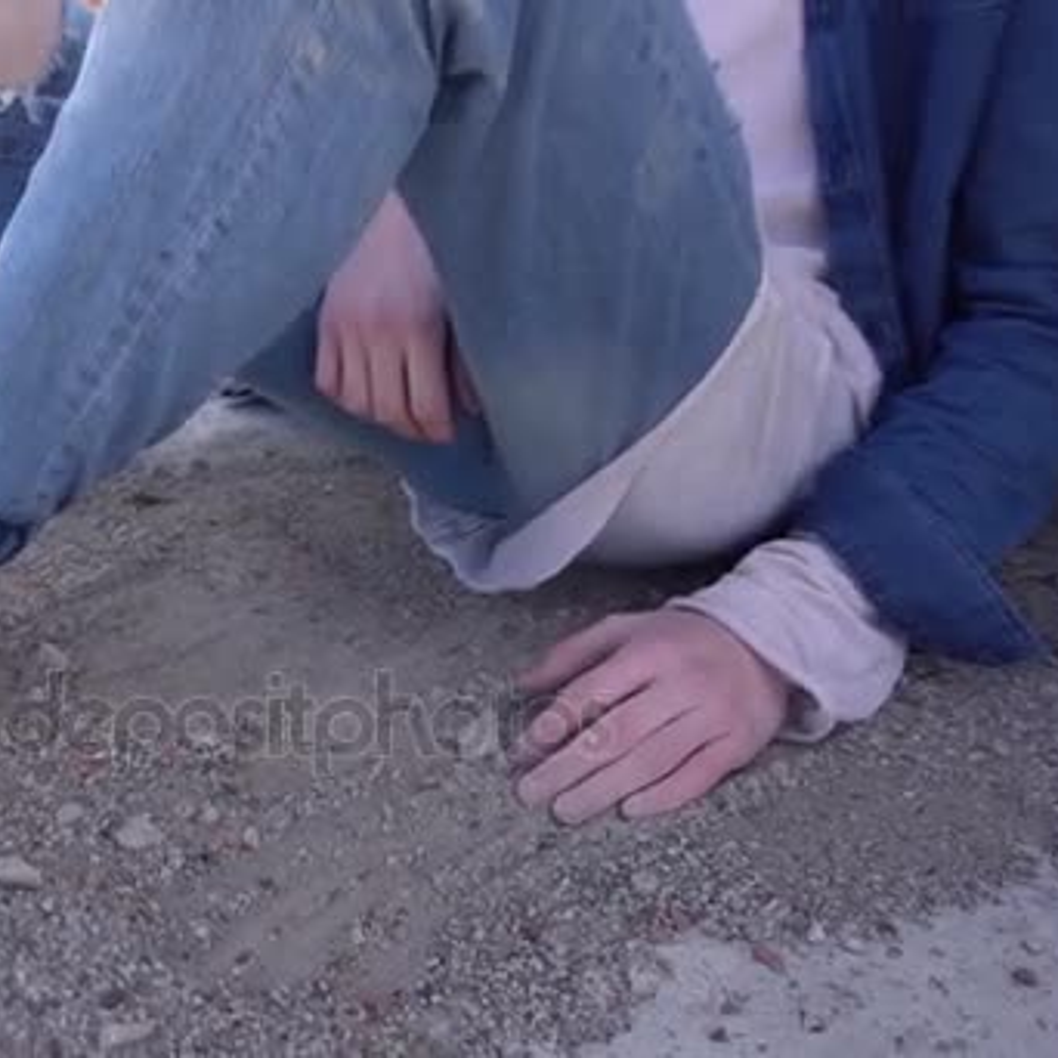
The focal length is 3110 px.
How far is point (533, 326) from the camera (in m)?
2.02
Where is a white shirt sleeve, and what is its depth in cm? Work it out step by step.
Pixel: (808, 632)
Edge pixels: (740, 561), (880, 706)
Apparent size = sqrt((880 - 740)^2 + (706 - 561)^2) = 202 px
Physical size ≈ 13.8 cm
Distance = focal length * physical size / apparent size = 3110 * 13.8 / 202 = 212.5 cm
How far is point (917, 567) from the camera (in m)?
2.15
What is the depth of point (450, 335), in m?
2.09
